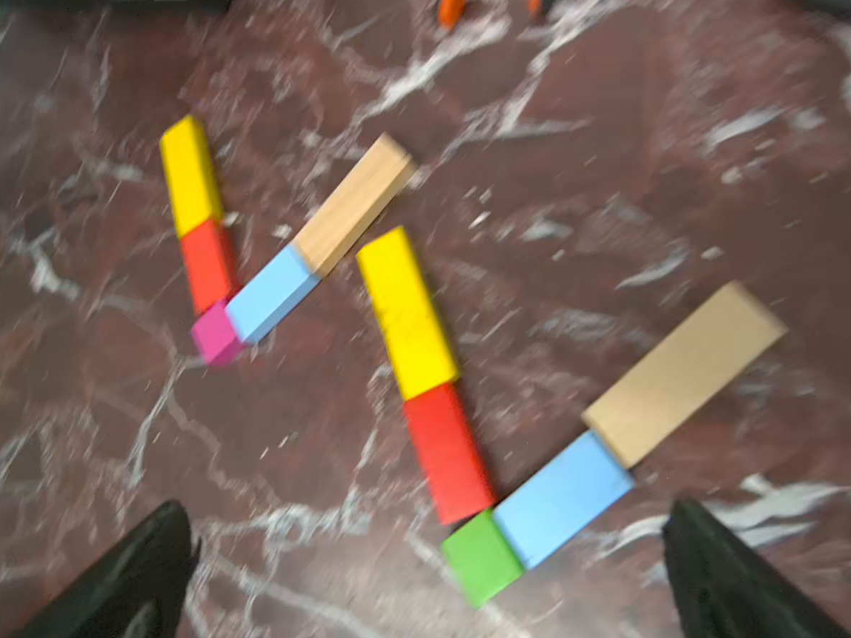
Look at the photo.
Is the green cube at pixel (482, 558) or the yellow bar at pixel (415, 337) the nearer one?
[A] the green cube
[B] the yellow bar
[A] the green cube
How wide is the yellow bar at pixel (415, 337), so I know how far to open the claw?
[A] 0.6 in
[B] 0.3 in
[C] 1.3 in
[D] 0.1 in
[C] 1.3 in
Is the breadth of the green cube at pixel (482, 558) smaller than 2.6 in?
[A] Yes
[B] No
[A] Yes
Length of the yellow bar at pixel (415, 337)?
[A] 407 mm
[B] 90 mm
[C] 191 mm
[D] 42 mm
[B] 90 mm
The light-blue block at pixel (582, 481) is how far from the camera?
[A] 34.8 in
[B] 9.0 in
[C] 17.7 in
[B] 9.0 in
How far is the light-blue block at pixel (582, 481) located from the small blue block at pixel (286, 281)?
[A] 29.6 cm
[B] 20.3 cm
[B] 20.3 cm
